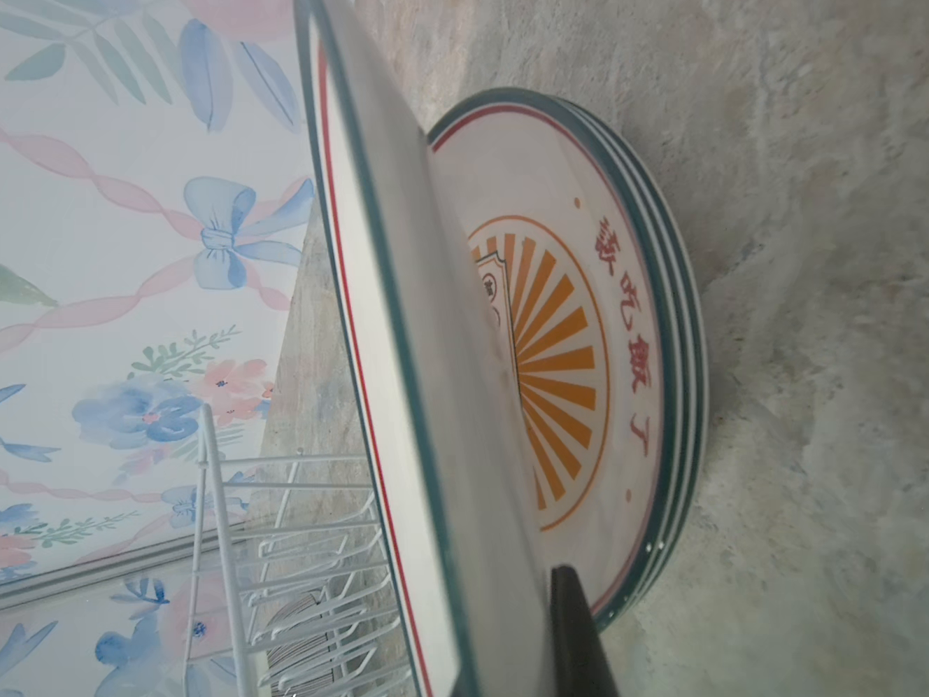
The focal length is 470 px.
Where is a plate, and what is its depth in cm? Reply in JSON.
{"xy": [578, 257], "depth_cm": 15.9}
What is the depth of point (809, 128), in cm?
12.5
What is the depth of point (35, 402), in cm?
55.4
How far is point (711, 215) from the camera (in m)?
0.147
